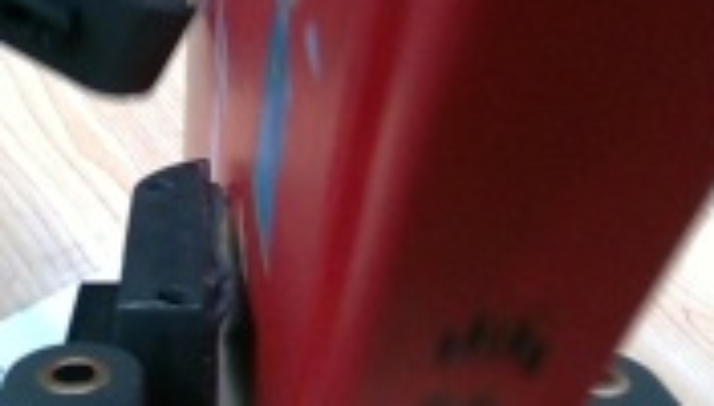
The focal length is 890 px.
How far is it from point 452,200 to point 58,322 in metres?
0.283

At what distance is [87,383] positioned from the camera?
6.7cm

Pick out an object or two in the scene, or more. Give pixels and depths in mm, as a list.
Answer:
- book (440, 99): 37 mm

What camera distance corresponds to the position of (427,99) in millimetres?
37

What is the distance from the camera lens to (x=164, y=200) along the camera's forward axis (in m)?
0.095

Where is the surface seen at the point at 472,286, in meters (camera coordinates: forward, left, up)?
(0.044, -0.005, -0.004)

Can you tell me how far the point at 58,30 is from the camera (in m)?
0.143

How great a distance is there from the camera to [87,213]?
0.348 metres

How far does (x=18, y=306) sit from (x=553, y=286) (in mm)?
300

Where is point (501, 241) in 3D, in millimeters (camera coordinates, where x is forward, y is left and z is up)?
(43, -6, -2)

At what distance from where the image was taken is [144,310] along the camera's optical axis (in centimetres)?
7.5

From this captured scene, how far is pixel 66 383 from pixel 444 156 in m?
0.042

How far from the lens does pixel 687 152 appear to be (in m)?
0.040

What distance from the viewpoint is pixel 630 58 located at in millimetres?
37
